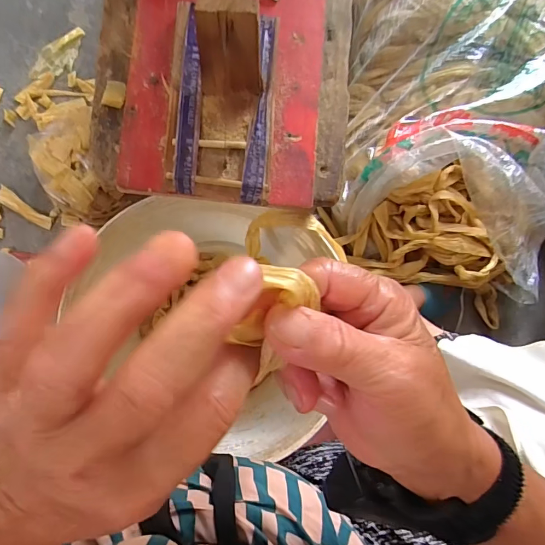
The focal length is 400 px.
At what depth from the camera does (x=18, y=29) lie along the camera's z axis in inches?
30.72

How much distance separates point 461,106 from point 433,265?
0.287 m

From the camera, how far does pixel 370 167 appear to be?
68.5cm

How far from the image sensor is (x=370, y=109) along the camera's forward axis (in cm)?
74.1

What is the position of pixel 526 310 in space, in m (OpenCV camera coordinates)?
(0.537, 0.081, 0.856)

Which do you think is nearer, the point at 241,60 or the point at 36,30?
the point at 241,60

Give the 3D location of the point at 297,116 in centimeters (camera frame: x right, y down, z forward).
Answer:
(2.2, -13.9, 36.3)

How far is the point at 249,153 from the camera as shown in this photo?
328 mm

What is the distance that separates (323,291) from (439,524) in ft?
0.468

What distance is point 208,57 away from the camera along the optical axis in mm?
301

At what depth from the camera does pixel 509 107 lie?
0.691 metres

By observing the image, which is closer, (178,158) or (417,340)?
(417,340)

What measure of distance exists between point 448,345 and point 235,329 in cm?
45.3

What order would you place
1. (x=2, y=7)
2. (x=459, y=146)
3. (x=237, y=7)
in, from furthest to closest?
(x=2, y=7), (x=459, y=146), (x=237, y=7)

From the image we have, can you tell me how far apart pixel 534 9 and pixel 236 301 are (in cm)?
81.4

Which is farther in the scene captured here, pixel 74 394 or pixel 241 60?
pixel 241 60

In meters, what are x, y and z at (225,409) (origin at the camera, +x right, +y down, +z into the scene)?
(-0.017, 0.050, 0.144)

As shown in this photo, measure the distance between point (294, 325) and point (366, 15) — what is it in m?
0.811

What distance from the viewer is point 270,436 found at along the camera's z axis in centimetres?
46.2

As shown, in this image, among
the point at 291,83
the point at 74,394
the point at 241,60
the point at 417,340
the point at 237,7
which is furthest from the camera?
the point at 291,83

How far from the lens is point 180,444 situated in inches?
5.38

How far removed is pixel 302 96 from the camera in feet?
1.203

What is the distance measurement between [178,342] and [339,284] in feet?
0.261
